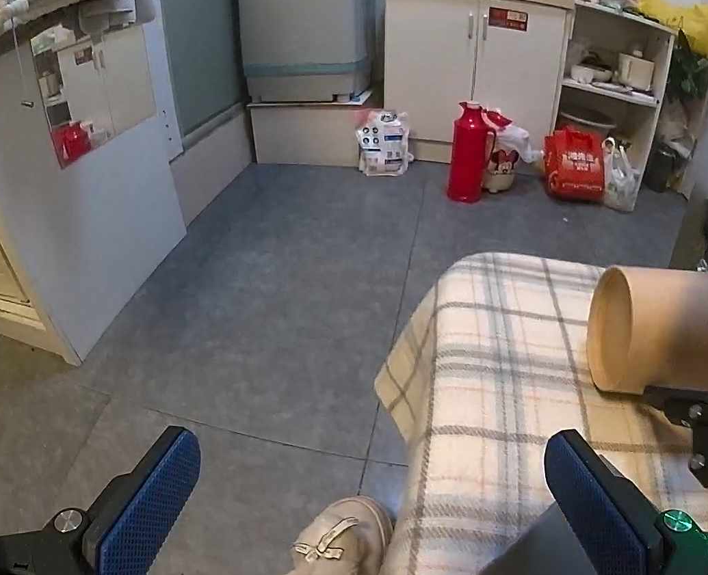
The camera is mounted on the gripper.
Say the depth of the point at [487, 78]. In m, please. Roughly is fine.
1.4 metres

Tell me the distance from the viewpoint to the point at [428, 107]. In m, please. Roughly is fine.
1.6 metres

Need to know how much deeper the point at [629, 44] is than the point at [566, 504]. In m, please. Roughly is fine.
1.3 metres

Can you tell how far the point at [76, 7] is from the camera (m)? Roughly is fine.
0.6 metres

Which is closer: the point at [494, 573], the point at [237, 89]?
The point at [494, 573]

